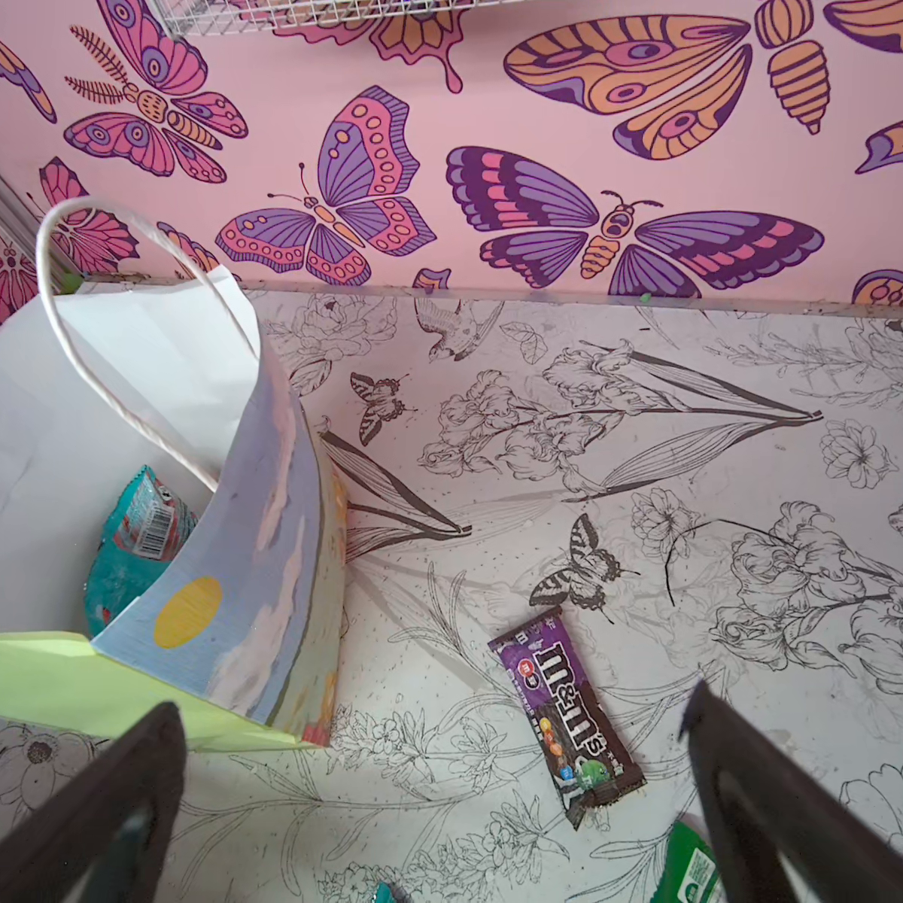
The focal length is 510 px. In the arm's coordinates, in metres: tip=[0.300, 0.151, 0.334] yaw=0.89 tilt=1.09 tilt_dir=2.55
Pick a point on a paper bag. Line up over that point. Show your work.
Paper bag: at (37, 682)
Spot straight below the gripper: (518, 805)
Error right in the image ≈ -0.184 m
Error up in the image ≈ 0.032 m
Image right, in the arm's axes = (cos(yaw), sin(yaw)) = (cos(0.89), sin(0.89)) = (0.629, 0.777)
Image up, in the arm's axes = (-sin(yaw), cos(yaw)) = (-0.777, 0.629)
Move = error right · image right + error up · image up = -0.184 · (0.629, 0.777) + 0.032 · (-0.777, 0.629) = (-0.141, -0.123) m
New position = tip + move = (0.300, 0.151) + (-0.141, -0.123) = (0.159, 0.028) m
Distance to move = √((-0.141)² + (-0.123)²) = 0.187 m
Lined up to begin with (within 0.02 m)? 0.187 ≥ 0.02, so no
